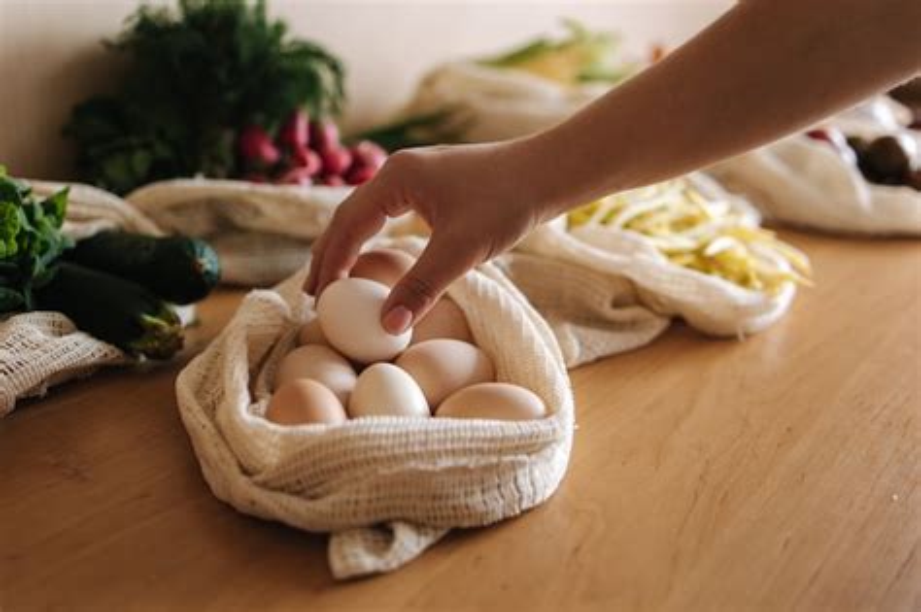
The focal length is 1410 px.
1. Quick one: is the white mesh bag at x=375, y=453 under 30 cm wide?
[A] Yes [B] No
A
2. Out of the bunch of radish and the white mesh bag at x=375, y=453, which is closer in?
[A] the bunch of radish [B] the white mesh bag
B
